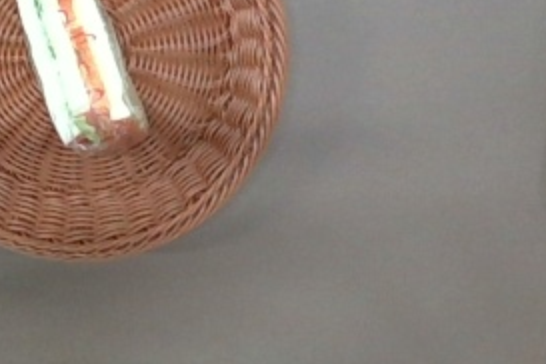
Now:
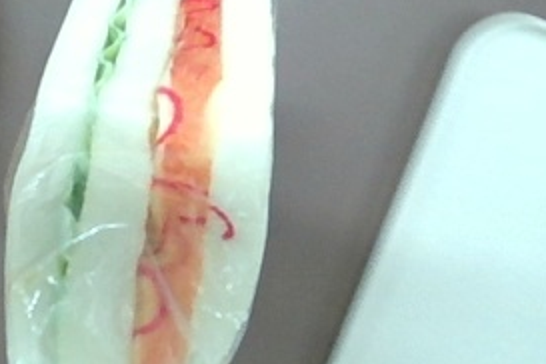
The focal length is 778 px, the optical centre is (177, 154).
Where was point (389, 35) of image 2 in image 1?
out of view
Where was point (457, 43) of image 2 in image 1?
out of view
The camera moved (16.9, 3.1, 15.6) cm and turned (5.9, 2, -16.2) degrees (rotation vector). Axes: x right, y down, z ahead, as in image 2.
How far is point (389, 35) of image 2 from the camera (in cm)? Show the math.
In image 1: out of view, so can't triangulate
Depth: about 42.0 cm
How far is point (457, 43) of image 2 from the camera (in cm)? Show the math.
In image 1: out of view, so can't triangulate
Depth: about 41.9 cm
